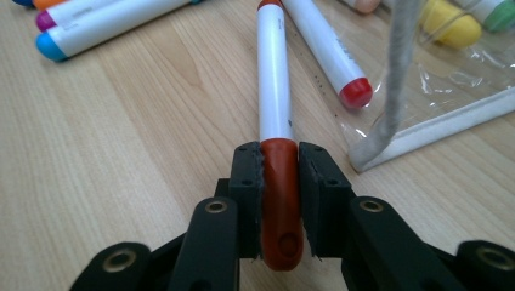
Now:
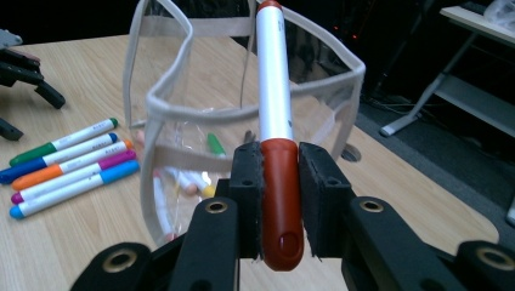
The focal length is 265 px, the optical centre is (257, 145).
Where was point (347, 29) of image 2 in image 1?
out of view
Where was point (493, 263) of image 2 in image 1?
on the gripper
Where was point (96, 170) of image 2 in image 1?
out of view
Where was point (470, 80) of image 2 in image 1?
out of view
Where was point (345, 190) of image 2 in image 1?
on the gripper
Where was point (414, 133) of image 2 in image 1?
out of view
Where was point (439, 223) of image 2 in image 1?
out of view
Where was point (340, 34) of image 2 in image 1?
out of view
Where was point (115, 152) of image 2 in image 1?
out of view
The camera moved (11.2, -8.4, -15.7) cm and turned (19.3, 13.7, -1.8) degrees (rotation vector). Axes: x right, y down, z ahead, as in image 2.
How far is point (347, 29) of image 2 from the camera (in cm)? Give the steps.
In image 1: out of view, so can't triangulate
Estimated depth ≈ 190.7 cm
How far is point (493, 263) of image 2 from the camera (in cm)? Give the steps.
In image 1: it moves with the camera, so can't triangulate
Estimated depth ≈ 5.1 cm
